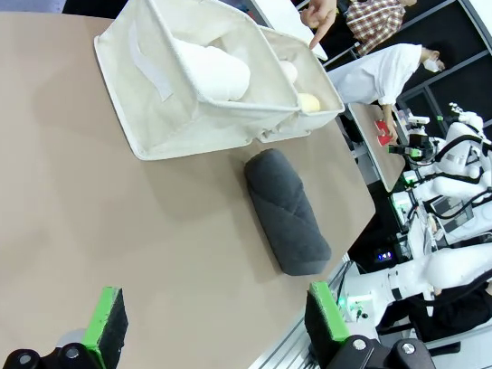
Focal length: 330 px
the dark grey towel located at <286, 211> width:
9.0 cm
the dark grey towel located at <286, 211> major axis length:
21.5 cm
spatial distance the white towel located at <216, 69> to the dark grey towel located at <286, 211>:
25.3 cm
